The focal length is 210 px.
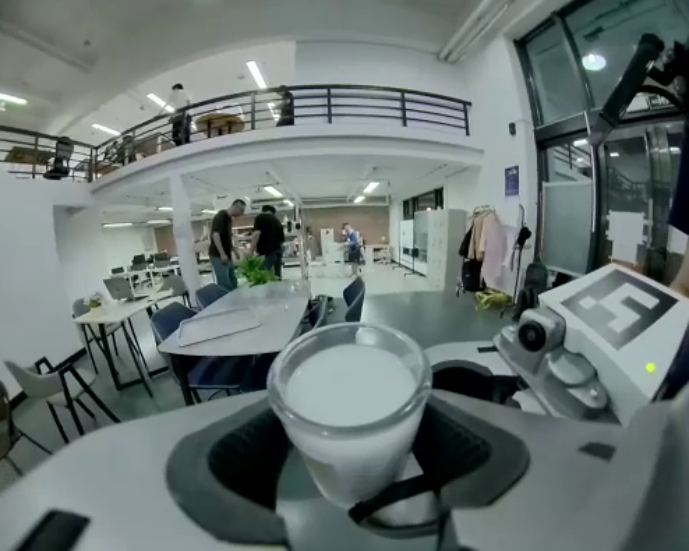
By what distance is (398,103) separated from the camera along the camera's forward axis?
3.21 meters

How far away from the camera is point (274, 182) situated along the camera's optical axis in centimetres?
519.8

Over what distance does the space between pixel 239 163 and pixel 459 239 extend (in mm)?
4461

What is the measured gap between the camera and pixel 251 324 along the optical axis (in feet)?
3.16

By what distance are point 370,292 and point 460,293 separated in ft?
6.33

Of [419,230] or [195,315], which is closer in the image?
[195,315]

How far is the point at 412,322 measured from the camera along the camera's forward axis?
286.0cm

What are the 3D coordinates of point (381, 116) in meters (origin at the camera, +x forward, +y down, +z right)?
(3.226, -2.819, 0.627)

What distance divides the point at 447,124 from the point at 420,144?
89.7 centimetres

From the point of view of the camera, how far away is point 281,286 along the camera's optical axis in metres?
1.68

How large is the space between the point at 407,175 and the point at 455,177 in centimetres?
138.7

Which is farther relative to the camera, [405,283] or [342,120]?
[405,283]

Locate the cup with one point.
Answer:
(349, 406)

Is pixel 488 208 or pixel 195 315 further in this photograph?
pixel 488 208

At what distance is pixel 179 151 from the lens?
9.084 ft

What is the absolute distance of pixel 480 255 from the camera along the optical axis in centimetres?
301.3

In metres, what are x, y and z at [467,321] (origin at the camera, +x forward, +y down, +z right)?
(2.742, 0.655, 1.799)

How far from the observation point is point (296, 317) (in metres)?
1.06
